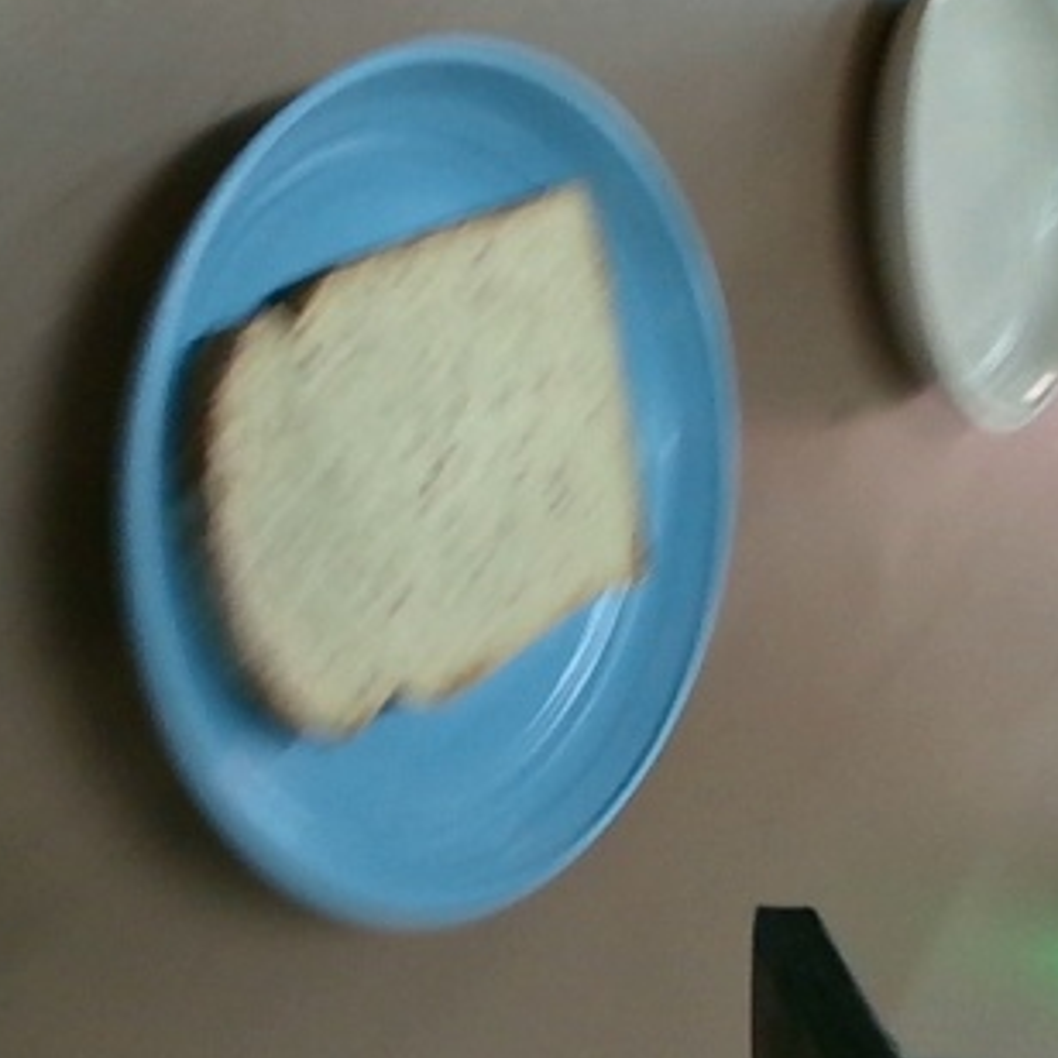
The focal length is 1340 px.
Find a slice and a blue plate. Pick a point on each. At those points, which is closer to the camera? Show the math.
Slice: at (420, 462), depth ≈ 29.4 cm
Blue plate: at (427, 819), depth ≈ 32.4 cm
Depths: 29.4 < 32.4
Closer: slice
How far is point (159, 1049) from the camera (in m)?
0.284
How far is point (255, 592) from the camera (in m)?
0.262
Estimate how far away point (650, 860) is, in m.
0.419
